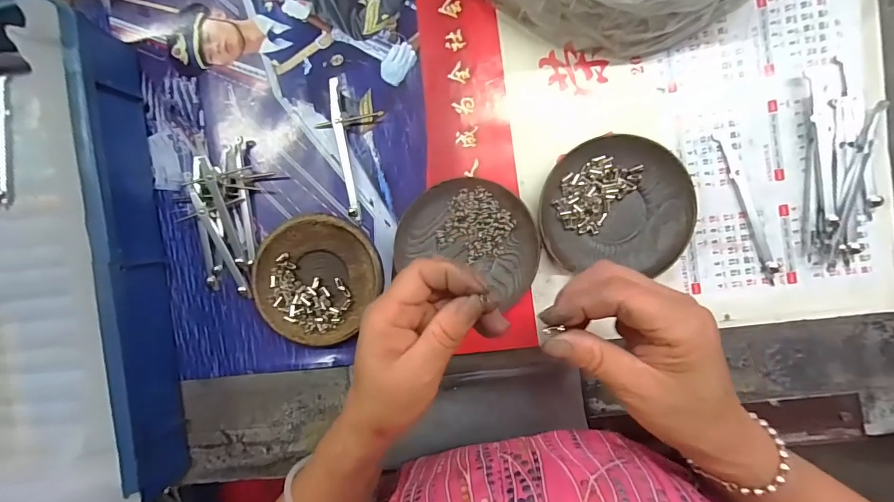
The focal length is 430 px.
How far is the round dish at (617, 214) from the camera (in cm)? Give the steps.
Edge pixels: (539, 205), (697, 205)
True size ~ 12.6 cm
Size in pixels = 697 - 539 = 158 px
Distance from the camera = focal length * true size / size in pixels = 430 * 12.6 / 158 = 34.3 cm
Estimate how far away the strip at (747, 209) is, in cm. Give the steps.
Edge pixels: (714, 133), (773, 285)
True size ~ 12.9 cm
Size in pixels = sqrt((773 - 714)**2 + (285 - 133)**2) = 163 px
Distance from the camera = focal length * true size / size in pixels = 430 * 12.9 / 163 = 34.0 cm
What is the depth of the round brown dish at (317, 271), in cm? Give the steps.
Edge pixels: (317, 213), (317, 346)
True size ~ 11.7 cm
Size in pixels = 346 - 213 = 133 px
Distance from the camera = focal length * true size / size in pixels = 430 * 11.7 / 133 = 37.8 cm
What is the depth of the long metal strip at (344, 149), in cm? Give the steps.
Edge pixels: (330, 78), (355, 221)
True size ~ 12.6 cm
Size in pixels = sqrt((355 - 330)**2 + (221 - 78)**2) = 145 px
Distance from the camera = focal length * true size / size in pixels = 430 * 12.6 / 145 = 37.4 cm
